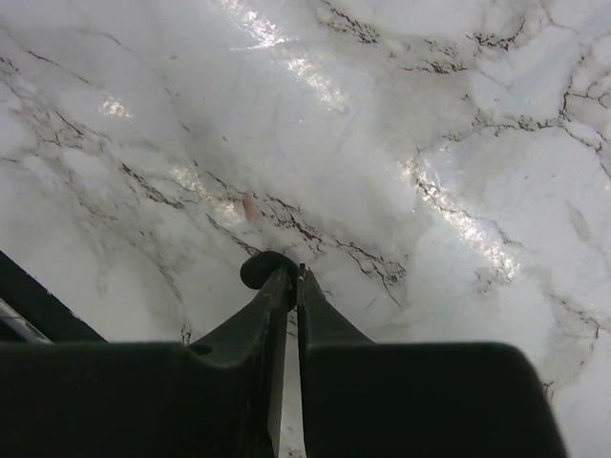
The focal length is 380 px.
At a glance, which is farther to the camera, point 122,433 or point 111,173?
point 111,173

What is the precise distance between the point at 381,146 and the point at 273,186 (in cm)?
4.6

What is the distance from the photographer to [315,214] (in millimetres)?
155

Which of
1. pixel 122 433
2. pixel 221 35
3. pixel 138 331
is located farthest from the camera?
pixel 138 331

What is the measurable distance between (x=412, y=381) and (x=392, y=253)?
0.128m

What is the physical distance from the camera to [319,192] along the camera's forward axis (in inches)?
6.04

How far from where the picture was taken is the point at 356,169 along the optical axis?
151mm

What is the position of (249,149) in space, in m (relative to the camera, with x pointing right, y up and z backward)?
(-0.023, 0.033, -0.151)

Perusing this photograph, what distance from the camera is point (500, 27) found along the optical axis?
0.140 meters

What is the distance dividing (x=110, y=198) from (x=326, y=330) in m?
0.117

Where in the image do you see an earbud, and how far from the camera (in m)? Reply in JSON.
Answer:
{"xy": [260, 269], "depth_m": 0.157}

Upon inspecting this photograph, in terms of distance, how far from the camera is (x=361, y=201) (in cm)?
15.4

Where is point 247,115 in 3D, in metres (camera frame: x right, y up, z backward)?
(-0.024, 0.046, -0.148)

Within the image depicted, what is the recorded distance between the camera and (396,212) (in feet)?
0.505

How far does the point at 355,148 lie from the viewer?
5.89 inches

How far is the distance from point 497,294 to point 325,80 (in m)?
0.114

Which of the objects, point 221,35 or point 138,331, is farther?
point 138,331

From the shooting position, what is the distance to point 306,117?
0.486ft
